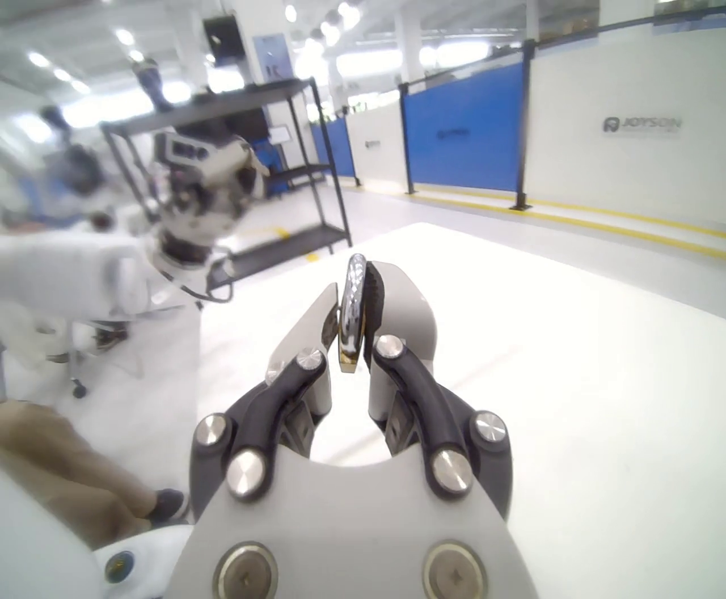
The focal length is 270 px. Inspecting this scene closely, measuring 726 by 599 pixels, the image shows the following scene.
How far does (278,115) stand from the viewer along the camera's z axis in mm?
4446

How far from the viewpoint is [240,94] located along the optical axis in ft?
3.366

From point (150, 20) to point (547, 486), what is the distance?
6347 mm

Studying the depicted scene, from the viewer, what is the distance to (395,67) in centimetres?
467.8

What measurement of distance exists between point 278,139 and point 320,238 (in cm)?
396.7

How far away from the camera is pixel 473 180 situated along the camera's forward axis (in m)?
2.677

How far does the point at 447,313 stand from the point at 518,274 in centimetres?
15.4

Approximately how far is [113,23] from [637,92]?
6.307 metres

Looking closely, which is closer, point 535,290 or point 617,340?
point 617,340

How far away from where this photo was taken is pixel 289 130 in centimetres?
450.0

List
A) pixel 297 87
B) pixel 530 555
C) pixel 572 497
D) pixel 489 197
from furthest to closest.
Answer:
pixel 489 197 → pixel 297 87 → pixel 572 497 → pixel 530 555

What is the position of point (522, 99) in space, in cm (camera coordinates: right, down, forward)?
(120.0, -137.0, 193.6)

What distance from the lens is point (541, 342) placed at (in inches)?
12.65

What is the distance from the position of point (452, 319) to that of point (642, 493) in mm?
251

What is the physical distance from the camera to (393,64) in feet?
15.230

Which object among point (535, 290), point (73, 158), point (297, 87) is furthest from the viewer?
point (73, 158)

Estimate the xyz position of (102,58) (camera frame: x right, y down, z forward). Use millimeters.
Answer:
(-3915, -3442, 3701)

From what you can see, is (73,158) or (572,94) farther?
(73,158)

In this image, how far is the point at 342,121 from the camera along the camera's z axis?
436.6 centimetres

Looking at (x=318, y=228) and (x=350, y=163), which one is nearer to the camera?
(x=318, y=228)

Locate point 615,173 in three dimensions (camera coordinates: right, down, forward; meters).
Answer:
(1.624, -0.708, 1.637)

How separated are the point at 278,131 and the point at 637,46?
449.4 cm

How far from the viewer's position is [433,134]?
286.9cm
